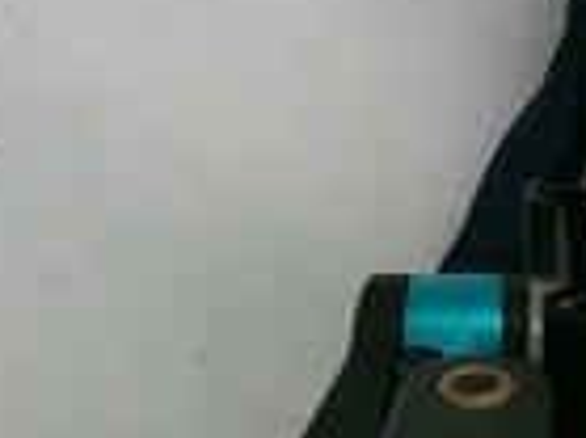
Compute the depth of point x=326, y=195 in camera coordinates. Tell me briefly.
Looks like 12.6 cm.
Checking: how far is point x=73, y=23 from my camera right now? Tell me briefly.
It's roughly 14.3 cm from the lens.
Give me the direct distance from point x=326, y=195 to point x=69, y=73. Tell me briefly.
My estimate is 4.2 cm.
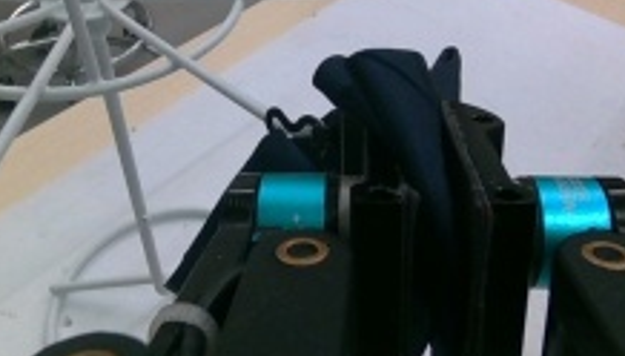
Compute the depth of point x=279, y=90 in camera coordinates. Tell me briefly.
Looks like 48.4 cm.
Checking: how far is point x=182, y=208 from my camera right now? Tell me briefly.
It's roughly 40.5 cm from the lens.
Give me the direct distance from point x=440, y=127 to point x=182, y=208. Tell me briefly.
My estimate is 32.4 cm.
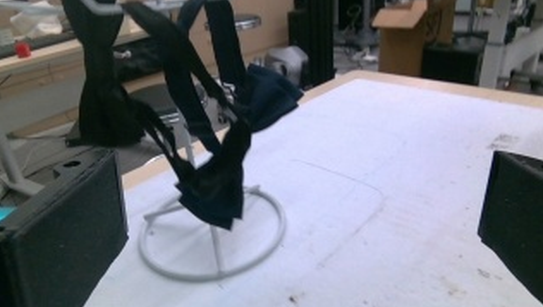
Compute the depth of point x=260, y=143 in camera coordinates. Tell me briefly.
Looks like 50.8 cm.
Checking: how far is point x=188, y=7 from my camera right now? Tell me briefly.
It's roughly 21.7 cm from the lens.
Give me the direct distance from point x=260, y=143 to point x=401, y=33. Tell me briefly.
My estimate is 203.0 cm.
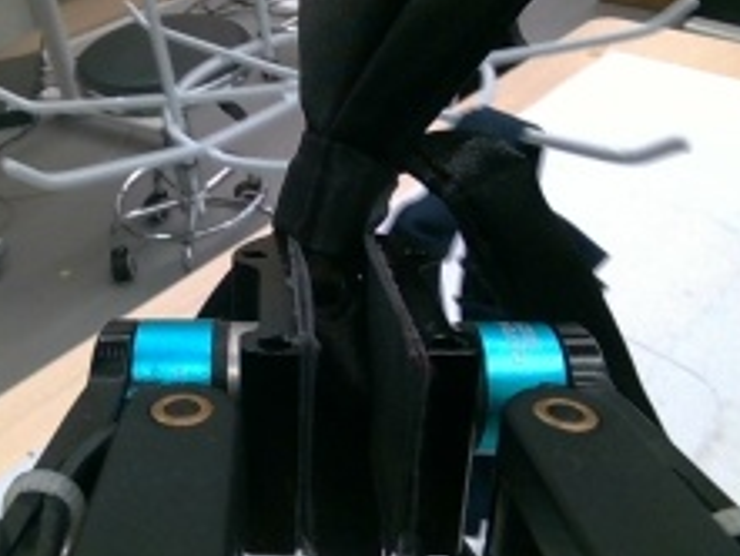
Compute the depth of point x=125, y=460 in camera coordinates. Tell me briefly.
Looks like 5.9 cm.
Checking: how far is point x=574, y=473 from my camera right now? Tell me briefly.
It's roughly 6.3 cm from the lens.
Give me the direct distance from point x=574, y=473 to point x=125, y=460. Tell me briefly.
My estimate is 3.7 cm.
